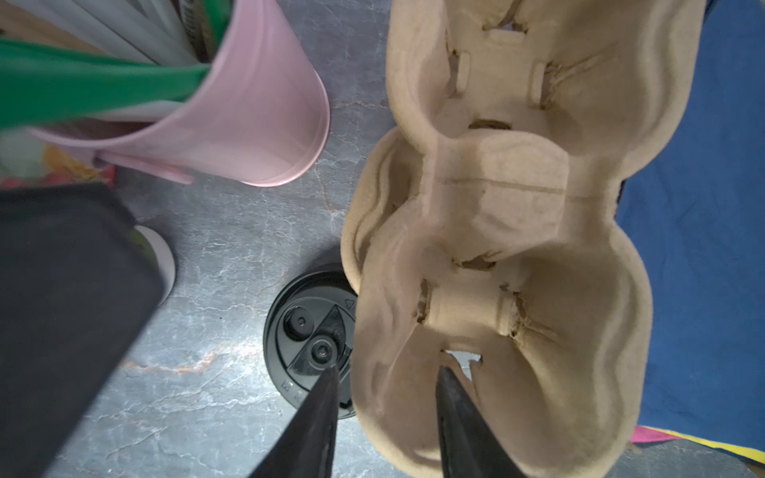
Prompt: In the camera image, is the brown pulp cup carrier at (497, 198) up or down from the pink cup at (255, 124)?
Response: down

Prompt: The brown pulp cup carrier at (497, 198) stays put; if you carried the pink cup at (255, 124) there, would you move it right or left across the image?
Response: right

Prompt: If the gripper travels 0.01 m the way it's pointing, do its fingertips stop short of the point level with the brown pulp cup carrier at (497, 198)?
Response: yes

